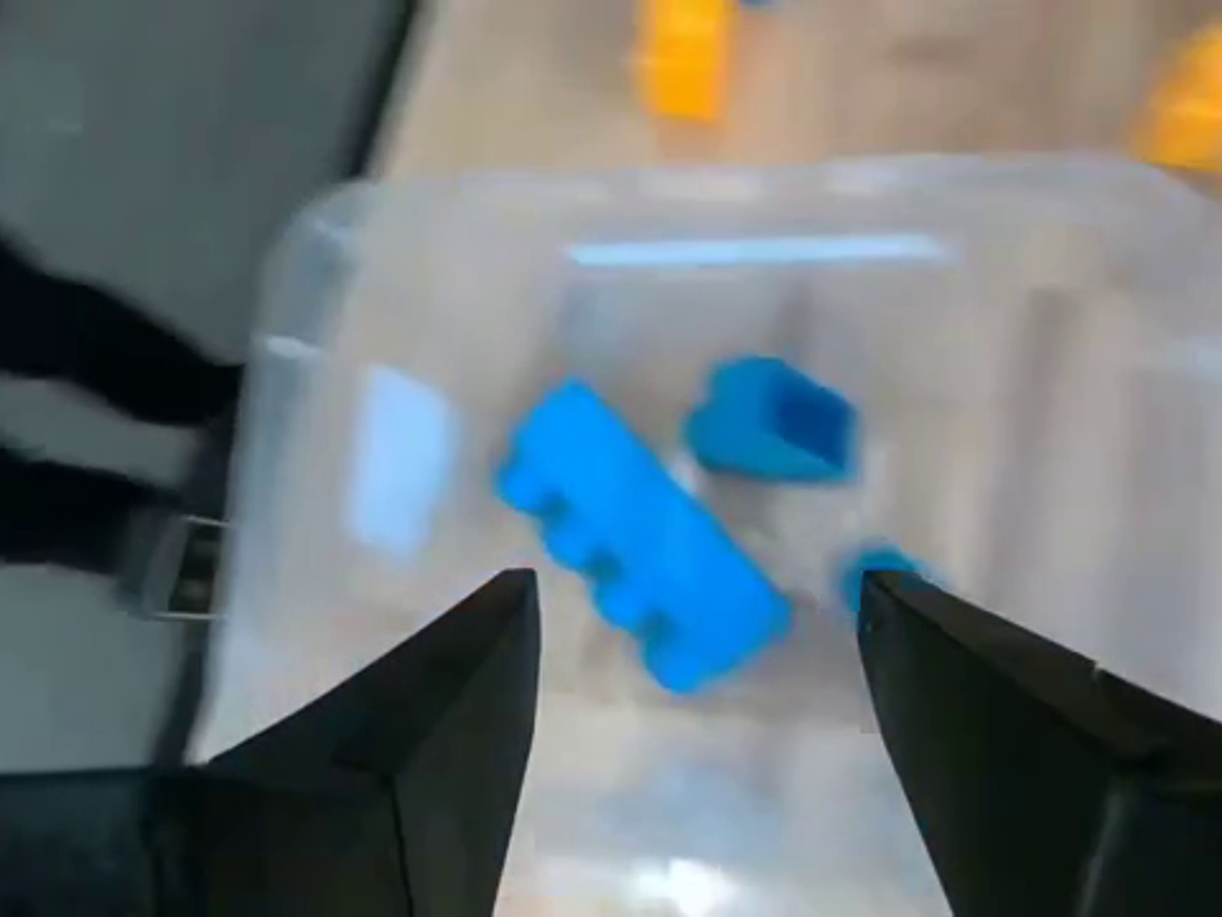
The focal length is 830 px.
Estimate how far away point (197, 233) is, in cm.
142.3
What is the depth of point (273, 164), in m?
1.421
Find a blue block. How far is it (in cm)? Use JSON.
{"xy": [686, 594], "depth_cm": 31.6}
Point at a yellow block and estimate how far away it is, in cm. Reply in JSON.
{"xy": [1218, 100], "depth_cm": 31.6}
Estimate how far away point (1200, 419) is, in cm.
33.7
